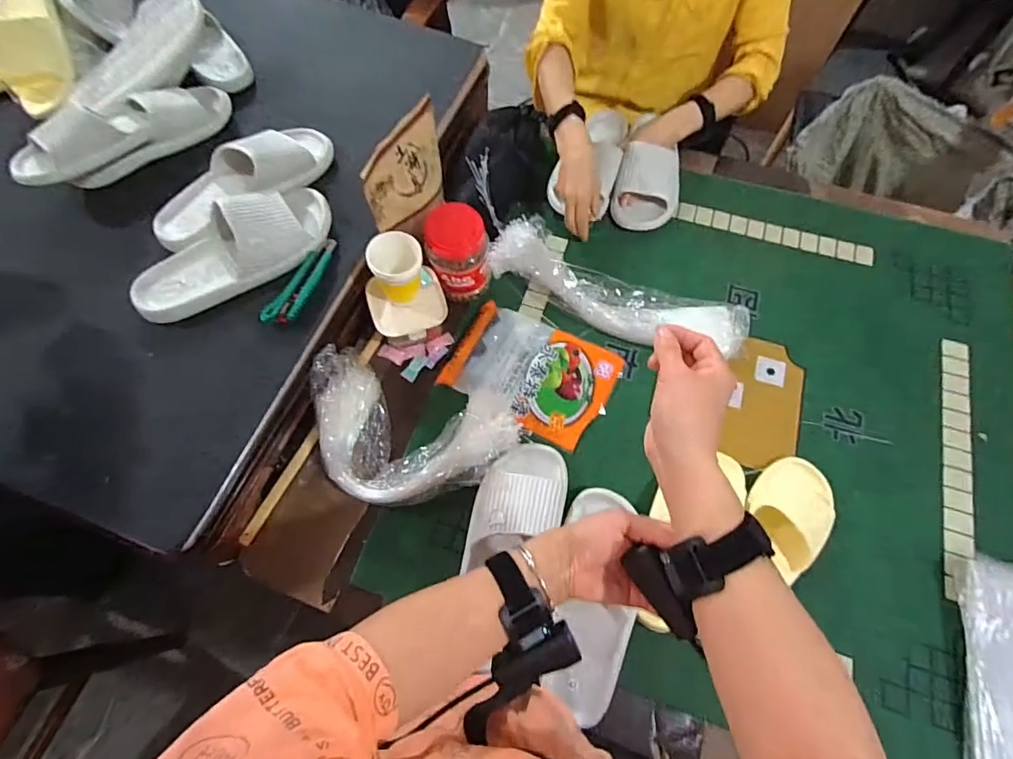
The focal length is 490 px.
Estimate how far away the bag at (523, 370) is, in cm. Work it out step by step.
Opposite edges: (461, 339), (604, 413)
True size ≈ 25.0 cm
Apparent size = √((604 - 461)² + (413 - 339)²) = 161 px
Depth = focal length · true size / apparent size = 490 · 25.0 / 161 = 76.1 cm
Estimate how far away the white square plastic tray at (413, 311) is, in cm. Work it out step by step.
Opposite edges: (370, 312), (445, 296)
True size ≈ 11.7 cm
Apparent size = √((445 - 370)² + (312 - 296)²) = 77 px
Depth = focal length · true size / apparent size = 490 · 11.7 / 77 = 74.5 cm
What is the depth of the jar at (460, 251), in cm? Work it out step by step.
Opposite edges: (455, 201), (460, 301)
True size ≈ 15.3 cm
Apparent size = √((460 - 455)² + (301 - 201)²) = 100 px
Depth = focal length · true size / apparent size = 490 · 15.3 / 100 = 75.0 cm
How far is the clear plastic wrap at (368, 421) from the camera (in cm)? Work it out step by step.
Opposite edges: (310, 377), (520, 437)
True size ≈ 30.8 cm
Apparent size = √((520 - 310)² + (437 - 377)²) = 218 px
Depth = focal length · true size / apparent size = 490 · 30.8 / 218 = 69.2 cm
